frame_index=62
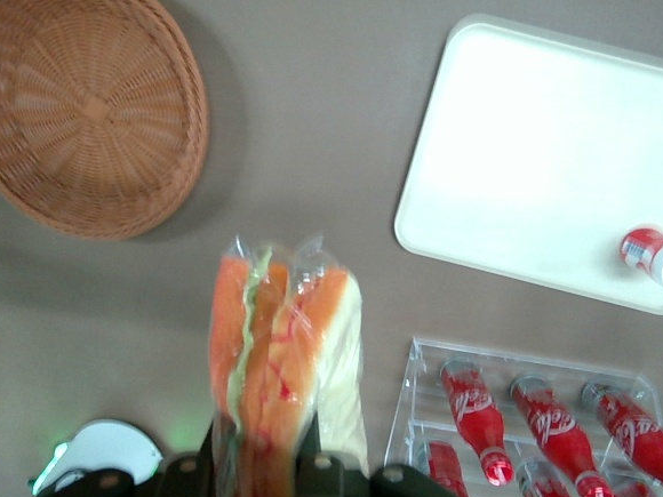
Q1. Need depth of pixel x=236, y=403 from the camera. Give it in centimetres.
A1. Roughly 14.2 centimeters.

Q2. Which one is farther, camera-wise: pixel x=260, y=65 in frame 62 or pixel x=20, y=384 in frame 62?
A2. Pixel x=20, y=384 in frame 62 sits farther back.

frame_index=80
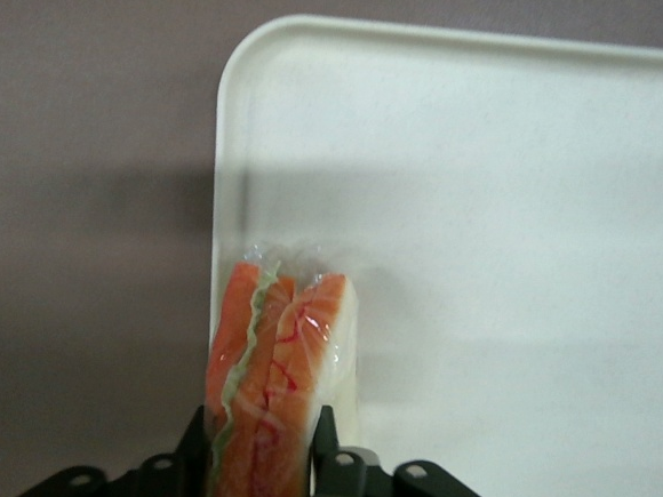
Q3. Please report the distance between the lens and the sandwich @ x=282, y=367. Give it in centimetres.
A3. I'd say 13.9 centimeters.

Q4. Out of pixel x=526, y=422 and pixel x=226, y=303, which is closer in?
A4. Pixel x=226, y=303, I think.

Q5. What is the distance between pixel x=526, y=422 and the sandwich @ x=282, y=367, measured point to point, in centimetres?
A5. ~14.2 centimeters

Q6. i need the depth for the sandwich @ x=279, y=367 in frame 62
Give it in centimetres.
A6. Looks like 14.8 centimeters.

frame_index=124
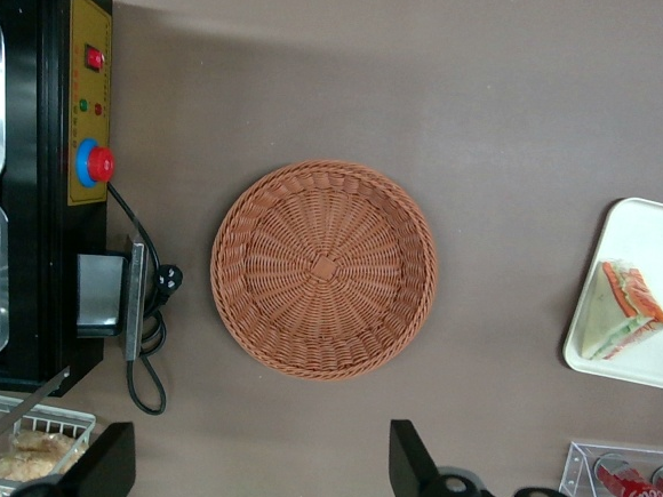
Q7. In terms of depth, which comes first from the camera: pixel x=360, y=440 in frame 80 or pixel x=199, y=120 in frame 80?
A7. pixel x=199, y=120 in frame 80

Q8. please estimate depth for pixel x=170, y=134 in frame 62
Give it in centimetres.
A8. The depth is 51.9 centimeters.

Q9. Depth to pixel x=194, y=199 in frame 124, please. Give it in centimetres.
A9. About 59.3 centimeters.

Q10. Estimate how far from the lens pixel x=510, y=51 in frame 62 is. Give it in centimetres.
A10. Estimated at 48.4 centimeters.

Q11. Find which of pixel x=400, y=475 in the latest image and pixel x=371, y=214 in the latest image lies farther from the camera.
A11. Looks like pixel x=371, y=214 in the latest image.

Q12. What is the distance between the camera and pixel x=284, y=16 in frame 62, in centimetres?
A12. Around 49.0 centimeters.

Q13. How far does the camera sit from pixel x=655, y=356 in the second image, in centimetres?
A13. 20.4 centimeters from the camera.

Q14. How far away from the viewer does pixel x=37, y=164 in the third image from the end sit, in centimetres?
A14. 53.7 centimeters from the camera.

